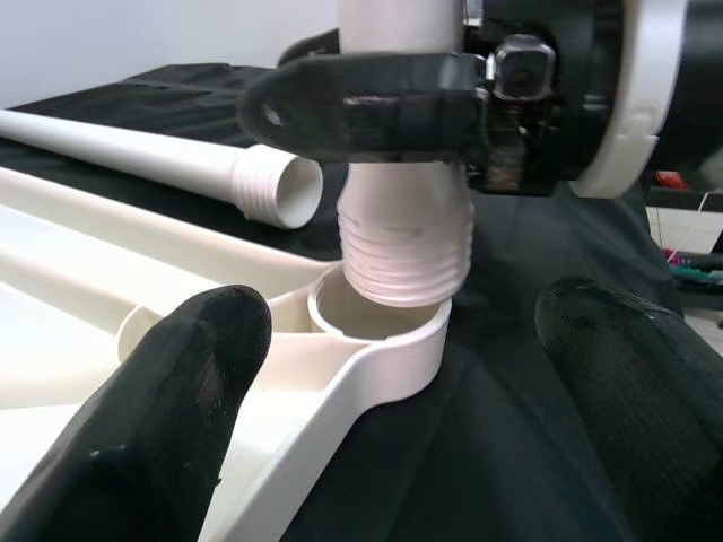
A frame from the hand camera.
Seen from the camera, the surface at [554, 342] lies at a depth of 3.6 in.
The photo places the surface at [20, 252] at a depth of 9.6 in.
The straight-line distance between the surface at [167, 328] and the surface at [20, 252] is 9.0 in.
